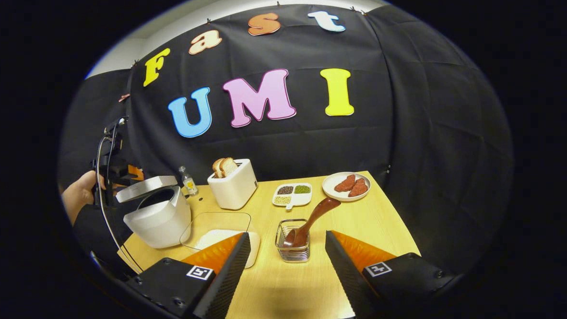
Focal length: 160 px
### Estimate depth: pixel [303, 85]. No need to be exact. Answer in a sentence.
The range from the camera to pixel [303, 85] is 0.69 m.

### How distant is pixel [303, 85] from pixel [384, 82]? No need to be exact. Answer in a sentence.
The distance from pixel [384, 82] to pixel [303, 85] is 0.50 m.

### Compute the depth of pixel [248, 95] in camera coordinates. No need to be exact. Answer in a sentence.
Relative to the camera, pixel [248, 95] sits at a depth of 0.72 m.

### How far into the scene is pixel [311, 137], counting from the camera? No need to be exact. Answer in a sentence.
Measured from the camera, pixel [311, 137] is 0.79 m away.

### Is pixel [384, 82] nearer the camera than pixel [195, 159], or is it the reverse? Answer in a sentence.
Of pixel [384, 82] and pixel [195, 159], nearest the camera position is pixel [384, 82].

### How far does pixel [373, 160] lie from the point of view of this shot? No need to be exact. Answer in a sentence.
The depth of pixel [373, 160] is 0.80 m.

